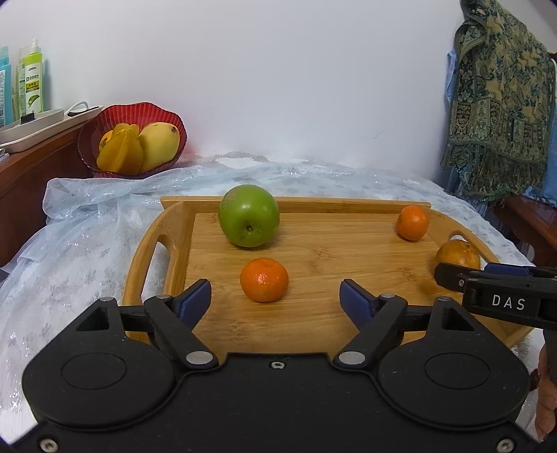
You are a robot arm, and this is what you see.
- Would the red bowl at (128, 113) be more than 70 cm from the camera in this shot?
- nope
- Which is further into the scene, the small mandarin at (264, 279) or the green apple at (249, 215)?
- the green apple
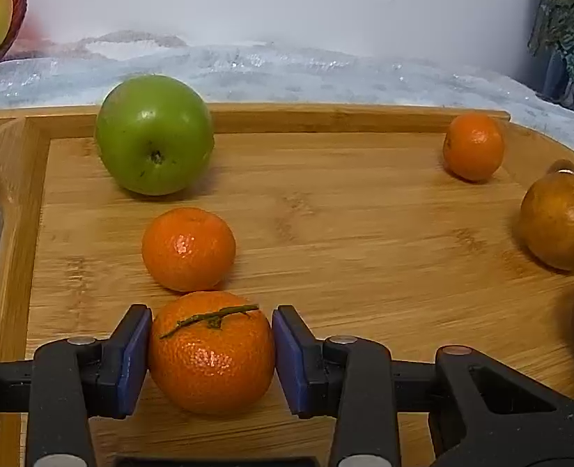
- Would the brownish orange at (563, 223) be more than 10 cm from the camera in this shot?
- yep
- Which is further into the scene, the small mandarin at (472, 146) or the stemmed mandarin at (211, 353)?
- the small mandarin
